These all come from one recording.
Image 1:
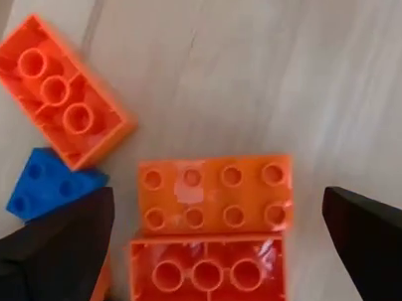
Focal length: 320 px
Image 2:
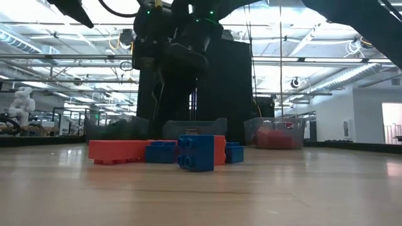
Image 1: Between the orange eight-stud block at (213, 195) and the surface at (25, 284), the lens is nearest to the surface at (25, 284).
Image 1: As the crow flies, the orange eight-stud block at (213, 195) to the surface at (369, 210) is 5.9 centimetres.
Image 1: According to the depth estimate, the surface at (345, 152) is 14.5 centimetres from the camera.
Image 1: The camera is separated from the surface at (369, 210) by 8.6 centimetres.
